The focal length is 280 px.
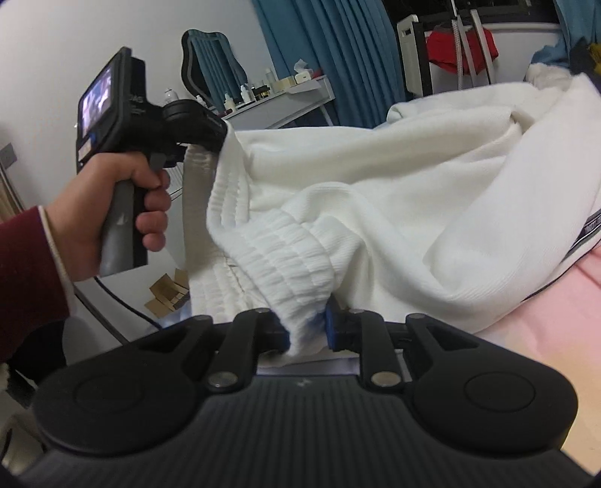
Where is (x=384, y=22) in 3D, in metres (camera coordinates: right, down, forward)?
(0.481, -1.313, 1.310)

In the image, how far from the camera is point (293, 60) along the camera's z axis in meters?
1.70

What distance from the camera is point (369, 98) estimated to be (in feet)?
5.26

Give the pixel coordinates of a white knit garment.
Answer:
(413, 195)

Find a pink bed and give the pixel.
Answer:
(564, 319)

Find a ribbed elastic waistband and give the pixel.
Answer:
[286,259]

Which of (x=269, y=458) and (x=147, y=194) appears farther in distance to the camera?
(x=147, y=194)

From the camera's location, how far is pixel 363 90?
1592mm

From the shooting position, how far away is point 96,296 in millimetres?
1073

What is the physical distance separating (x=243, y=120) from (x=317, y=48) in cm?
74.4

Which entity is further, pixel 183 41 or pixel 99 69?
pixel 183 41

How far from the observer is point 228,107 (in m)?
1.56

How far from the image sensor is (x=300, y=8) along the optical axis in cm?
138.5

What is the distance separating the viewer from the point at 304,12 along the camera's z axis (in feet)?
4.59

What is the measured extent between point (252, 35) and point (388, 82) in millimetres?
1151

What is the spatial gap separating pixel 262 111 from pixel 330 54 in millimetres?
639

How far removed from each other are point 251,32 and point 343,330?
2357 mm

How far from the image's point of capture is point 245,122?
1.40 m

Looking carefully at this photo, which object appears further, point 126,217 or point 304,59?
point 304,59

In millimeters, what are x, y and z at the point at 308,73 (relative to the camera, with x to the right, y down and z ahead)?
(14, -1074, 1634)
